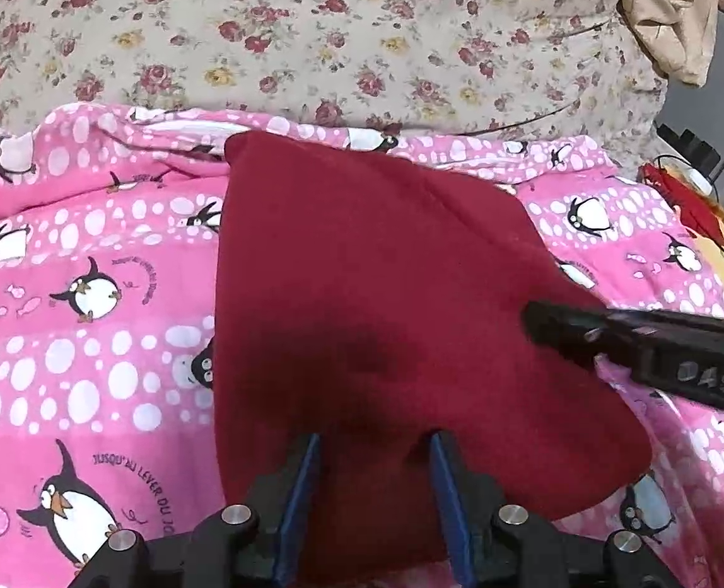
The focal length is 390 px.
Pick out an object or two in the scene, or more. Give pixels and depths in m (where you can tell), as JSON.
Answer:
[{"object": "floral bedspread", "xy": [283, 13], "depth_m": 0.299}, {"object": "pink penguin blanket", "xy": [30, 329]}, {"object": "dark red garment", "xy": [377, 310], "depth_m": 0.149}]

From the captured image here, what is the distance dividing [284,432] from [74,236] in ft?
0.81

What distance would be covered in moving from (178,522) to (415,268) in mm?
145

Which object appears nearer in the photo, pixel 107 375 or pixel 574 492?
pixel 574 492

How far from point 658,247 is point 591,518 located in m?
0.33

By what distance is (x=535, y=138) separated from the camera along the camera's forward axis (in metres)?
0.42

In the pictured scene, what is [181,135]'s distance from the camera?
26.1cm

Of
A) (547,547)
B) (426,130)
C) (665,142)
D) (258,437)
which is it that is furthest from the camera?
(665,142)

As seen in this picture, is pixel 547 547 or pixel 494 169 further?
pixel 494 169

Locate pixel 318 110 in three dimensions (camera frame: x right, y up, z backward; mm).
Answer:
(-39, 162, -313)

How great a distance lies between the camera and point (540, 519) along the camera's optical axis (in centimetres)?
6.7

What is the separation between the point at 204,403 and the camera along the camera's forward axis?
0.16m

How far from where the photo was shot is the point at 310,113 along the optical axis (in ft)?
1.02

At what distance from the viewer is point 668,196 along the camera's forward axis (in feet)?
1.29

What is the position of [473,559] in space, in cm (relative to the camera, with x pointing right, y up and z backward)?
(2.2, -5.2, -6.1)

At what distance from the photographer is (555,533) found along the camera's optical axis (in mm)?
62

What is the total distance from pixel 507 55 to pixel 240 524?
526 mm

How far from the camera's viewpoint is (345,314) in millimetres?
145
